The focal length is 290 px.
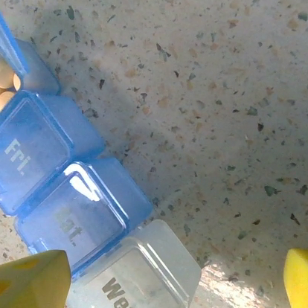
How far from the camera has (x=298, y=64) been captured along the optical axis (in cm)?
8.7

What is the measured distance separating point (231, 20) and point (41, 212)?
0.300 feet

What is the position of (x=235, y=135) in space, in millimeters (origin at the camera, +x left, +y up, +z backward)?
(-27, 6, -96)

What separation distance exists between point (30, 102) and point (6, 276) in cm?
5.5

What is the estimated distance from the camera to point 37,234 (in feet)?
0.346

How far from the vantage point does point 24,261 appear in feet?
0.275

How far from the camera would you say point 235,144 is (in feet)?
0.315

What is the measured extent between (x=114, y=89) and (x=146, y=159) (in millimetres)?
29

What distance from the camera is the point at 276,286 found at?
0.314 ft

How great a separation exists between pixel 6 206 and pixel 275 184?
0.311 ft

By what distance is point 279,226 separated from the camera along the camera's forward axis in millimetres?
93

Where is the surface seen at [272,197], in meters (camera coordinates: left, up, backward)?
(-0.039, -0.014, -0.094)

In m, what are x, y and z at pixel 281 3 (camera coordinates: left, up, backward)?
(-0.039, 0.046, -0.087)

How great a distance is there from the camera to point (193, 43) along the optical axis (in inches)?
3.84

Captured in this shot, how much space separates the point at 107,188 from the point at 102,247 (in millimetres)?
20

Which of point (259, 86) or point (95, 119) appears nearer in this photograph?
point (259, 86)

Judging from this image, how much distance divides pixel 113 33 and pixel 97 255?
7.8 centimetres

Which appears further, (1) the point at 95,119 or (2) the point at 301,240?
(1) the point at 95,119

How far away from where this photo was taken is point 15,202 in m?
0.107

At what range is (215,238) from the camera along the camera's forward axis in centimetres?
10.2
